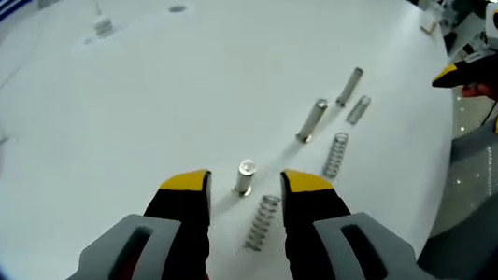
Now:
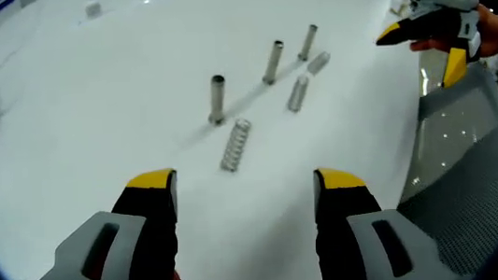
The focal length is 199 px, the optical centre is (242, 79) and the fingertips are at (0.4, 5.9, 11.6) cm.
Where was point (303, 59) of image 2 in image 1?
[341, 104]
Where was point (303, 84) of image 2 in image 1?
[341, 142]
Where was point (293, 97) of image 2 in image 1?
[331, 159]
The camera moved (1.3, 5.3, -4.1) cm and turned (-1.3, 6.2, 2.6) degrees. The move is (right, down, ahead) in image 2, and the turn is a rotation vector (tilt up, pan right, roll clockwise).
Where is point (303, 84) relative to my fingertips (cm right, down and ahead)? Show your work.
Match in image 1: (341, 142)
Lens distortion: too large to triangulate
Depth by eye ≈ 24.0 cm
Right of the camera ≈ 7.6 cm
Down from the camera ≈ 0.7 cm
From the fingertips = (right, down, depth) - fingertips = (7.6, 0.7, 24.0) - (0.4, 5.9, 11.6) = (7.2, -5.2, 12.4) cm
Would closing now pinch that exact spot? no
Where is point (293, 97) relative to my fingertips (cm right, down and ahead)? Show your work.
Match in image 1: (331, 159)
Lens distortion: too large to triangulate
Depth by eye ≈ 22.5 cm
Right of the camera ≈ 6.0 cm
Down from the camera ≈ 2.1 cm
From the fingertips = (right, down, depth) - fingertips = (6.0, 2.1, 22.5) - (0.4, 5.9, 11.6) = (5.6, -3.8, 10.9) cm
Would closing now pinch that exact spot? no
